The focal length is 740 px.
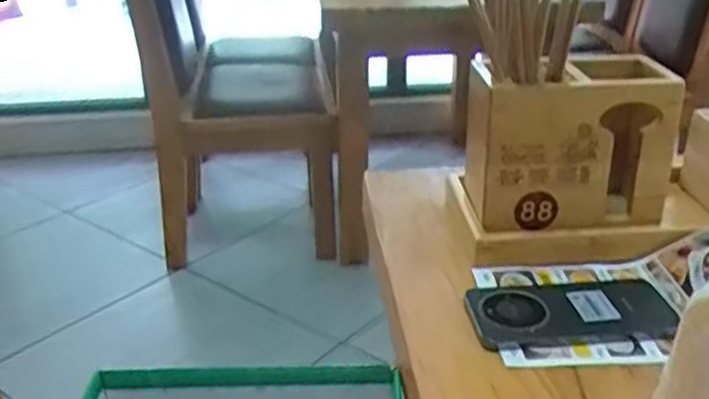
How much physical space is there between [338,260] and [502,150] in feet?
4.627

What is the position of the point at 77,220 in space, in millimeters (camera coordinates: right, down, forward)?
(-767, 60, 2072)

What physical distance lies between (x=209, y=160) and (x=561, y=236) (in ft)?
5.518

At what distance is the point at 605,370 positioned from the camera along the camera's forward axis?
53.2 centimetres

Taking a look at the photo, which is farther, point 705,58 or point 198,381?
point 705,58

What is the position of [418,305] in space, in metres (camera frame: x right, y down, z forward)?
(0.052, 0.085, 0.594)

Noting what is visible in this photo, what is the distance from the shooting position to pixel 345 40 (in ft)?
5.641

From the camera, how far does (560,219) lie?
0.668 metres

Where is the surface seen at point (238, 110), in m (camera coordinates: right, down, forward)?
(-0.300, -0.230, 1.933)

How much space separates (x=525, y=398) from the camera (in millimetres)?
508

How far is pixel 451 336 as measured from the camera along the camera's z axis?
557 mm

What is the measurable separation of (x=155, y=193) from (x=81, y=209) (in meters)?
0.211

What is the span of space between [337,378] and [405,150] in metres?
1.897

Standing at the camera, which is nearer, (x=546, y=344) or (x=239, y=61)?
(x=546, y=344)

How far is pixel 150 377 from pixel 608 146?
432 mm

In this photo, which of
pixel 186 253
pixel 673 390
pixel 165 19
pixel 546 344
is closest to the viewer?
pixel 673 390

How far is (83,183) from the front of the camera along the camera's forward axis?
2.139m

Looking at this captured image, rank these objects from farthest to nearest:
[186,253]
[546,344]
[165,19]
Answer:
[186,253] > [165,19] > [546,344]

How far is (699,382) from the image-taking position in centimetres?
38.4

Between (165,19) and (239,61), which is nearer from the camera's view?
(165,19)

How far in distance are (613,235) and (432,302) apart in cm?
19.0

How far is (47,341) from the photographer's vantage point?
180.2cm

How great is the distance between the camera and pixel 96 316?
5.930ft
